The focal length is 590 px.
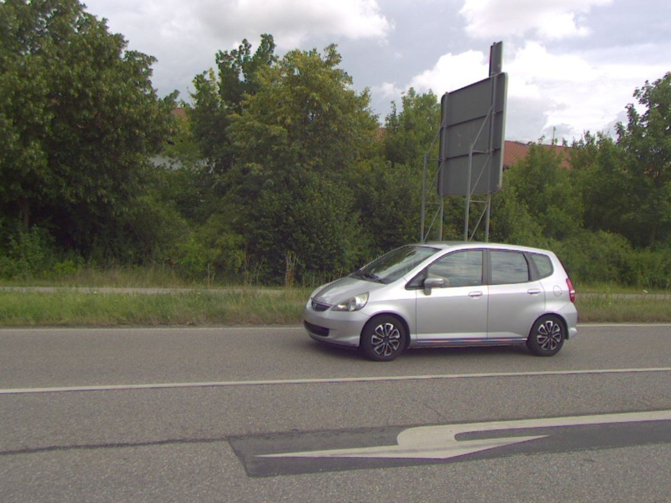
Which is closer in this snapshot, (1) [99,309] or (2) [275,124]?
(1) [99,309]

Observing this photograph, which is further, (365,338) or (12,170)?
(12,170)

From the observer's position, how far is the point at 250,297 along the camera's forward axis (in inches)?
420

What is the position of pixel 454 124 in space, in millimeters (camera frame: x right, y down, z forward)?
(2758, -2864, 14053)

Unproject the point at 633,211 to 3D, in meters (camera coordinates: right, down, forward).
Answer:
(11.75, -1.53, 24.32)

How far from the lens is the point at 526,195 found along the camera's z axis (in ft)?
82.1

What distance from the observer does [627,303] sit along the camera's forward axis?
42.5 feet

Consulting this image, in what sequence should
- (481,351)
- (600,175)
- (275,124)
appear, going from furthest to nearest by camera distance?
(600,175), (275,124), (481,351)

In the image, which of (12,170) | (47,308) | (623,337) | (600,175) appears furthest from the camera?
(600,175)

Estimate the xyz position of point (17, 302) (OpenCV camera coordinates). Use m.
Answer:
(-4.99, 0.77, 9.02)

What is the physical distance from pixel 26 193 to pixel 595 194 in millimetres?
22485

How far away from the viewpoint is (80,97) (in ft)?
51.0

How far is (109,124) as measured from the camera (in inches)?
637

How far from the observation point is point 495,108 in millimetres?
12479

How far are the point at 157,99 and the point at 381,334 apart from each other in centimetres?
1247

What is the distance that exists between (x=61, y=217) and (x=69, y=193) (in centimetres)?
565

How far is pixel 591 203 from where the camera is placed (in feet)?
96.5

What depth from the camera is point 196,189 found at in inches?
1154

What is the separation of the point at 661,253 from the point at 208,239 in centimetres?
1682

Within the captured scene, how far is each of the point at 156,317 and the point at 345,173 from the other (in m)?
13.4

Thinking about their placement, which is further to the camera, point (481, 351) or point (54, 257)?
point (54, 257)

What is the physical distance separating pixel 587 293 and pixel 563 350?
35.3 inches

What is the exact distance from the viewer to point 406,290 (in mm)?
7778
